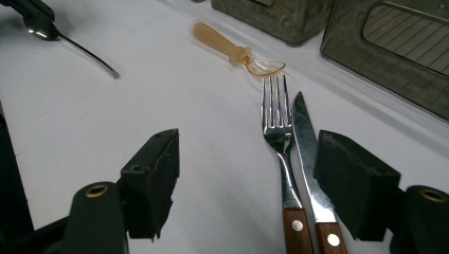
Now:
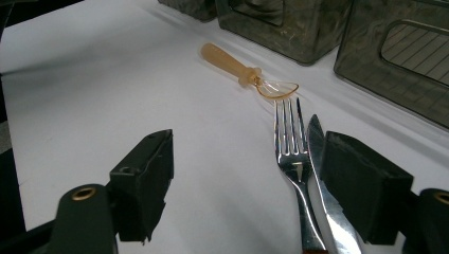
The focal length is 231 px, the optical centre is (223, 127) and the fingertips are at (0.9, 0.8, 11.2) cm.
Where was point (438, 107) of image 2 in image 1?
[412, 86]
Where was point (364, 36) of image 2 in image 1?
[349, 19]
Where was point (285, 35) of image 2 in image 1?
[275, 16]
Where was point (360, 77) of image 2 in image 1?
[344, 58]
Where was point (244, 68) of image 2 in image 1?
[234, 47]
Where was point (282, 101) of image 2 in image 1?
[269, 78]
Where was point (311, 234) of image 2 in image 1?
[291, 195]
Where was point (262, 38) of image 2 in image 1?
[253, 19]
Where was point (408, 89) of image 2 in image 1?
[386, 69]
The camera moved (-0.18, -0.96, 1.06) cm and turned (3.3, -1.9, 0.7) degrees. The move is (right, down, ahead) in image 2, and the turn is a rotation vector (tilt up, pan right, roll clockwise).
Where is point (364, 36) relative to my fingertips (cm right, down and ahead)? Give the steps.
In image 1: (349, 19)
Lens distortion: small
Corrected for the turn = (349, 19) rotated by (-3.3, 1.9, -0.7) degrees = (355, 31)
Shift in x = 355 - 364 = -9 px, too small to triangulate
Depth by eye ≈ 17.1 cm
Right of the camera ≈ 10.6 cm
Down from the camera ≈ -6.9 cm
Offset = (right, down, depth) - fingertips = (10.6, -6.9, 17.1) - (0.9, 0.8, 11.2) = (9.7, -7.7, 5.9) cm
Is that point where the fingertips would close? no
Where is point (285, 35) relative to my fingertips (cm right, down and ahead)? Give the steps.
In image 1: (275, 16)
Lens distortion: small
Corrected for the turn = (275, 16) rotated by (-3.3, 1.9, -0.7) degrees = (280, 31)
Shift in x = 280 - 285 = -5 px, too small to triangulate
Depth by eye ≈ 22.6 cm
Right of the camera = (x - centre x) × depth / focal length = (285 - 223) × 22.6 / 231 = 6.1 cm
Down from the camera = (y - centre y) × depth / focal length = (35 - 127) × 22.6 / 231 = -9.0 cm
Offset = (right, down, depth) - fingertips = (6.1, -9.0, 22.6) - (0.9, 0.8, 11.2) = (5.2, -9.8, 11.4) cm
Is that point where the fingertips would close? no
